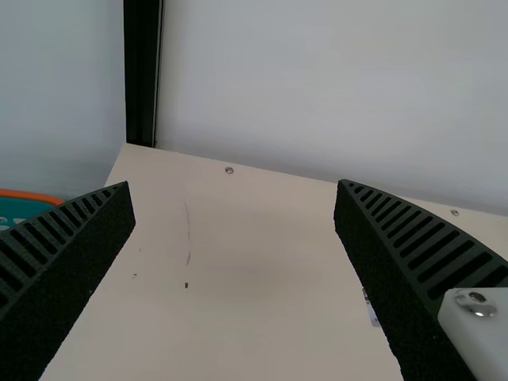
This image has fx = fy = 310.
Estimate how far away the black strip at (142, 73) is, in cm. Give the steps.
Real size ~ 4.4 cm
Edge pixels: (125, 73), (159, 73)
Size in the image = 159 - 125 = 34 px
Depth = focal length * real size / size in the image = 310 * 4.4 / 34 = 40.1 cm
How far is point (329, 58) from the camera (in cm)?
44.6
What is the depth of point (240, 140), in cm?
54.0
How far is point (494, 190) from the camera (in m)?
0.649
